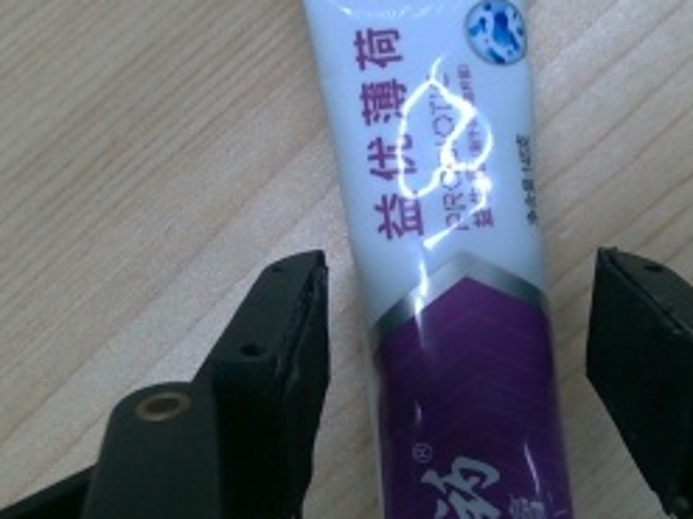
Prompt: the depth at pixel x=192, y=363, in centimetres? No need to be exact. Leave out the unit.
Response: 13

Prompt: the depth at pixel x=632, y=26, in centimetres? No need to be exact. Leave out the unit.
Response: 11

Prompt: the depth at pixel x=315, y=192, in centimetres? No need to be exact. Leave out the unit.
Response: 13

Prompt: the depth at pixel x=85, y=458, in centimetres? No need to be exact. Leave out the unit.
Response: 13

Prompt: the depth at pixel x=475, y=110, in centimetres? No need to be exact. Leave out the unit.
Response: 11

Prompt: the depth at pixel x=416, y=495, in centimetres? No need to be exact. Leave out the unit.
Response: 10

